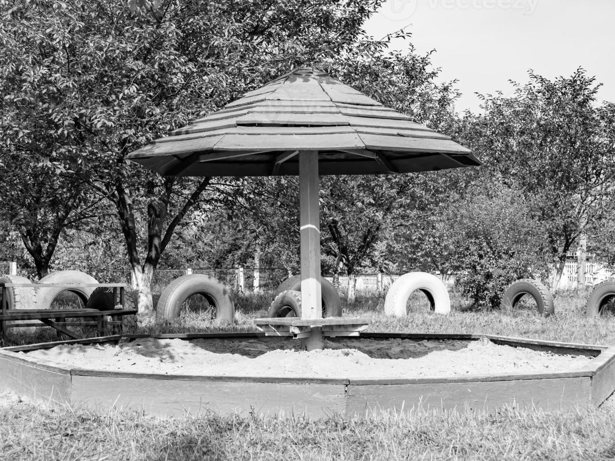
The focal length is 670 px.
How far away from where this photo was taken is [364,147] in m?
5.58

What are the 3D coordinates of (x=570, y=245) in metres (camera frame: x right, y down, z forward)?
(11.67, 0.68, 29.96)

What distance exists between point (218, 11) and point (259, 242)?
13.6 m

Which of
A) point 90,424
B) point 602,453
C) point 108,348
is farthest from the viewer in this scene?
point 108,348

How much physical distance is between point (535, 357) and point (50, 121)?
1099 centimetres

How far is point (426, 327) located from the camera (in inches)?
509

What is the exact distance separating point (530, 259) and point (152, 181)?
34.2 feet

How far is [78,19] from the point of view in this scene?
1455 centimetres

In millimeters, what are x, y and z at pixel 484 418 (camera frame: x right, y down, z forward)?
(1353, 1437, 5147)

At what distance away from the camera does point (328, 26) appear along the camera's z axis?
18565 millimetres

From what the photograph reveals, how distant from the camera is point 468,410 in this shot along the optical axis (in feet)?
17.5

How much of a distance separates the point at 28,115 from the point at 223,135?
29.5ft

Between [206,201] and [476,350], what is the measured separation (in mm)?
11574

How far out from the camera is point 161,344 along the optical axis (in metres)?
8.38

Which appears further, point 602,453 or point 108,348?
point 108,348

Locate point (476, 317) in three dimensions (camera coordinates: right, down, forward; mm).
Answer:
(3840, 1979, 15299)

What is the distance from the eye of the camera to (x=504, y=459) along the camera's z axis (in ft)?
13.7

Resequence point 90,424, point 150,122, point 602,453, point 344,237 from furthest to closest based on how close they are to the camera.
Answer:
point 344,237 > point 150,122 > point 90,424 > point 602,453

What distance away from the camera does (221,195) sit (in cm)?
1888

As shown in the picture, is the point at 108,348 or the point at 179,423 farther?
the point at 108,348

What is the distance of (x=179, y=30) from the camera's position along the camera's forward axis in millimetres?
15502

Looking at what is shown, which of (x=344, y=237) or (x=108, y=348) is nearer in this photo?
(x=108, y=348)

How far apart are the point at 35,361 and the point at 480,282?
46.8 ft
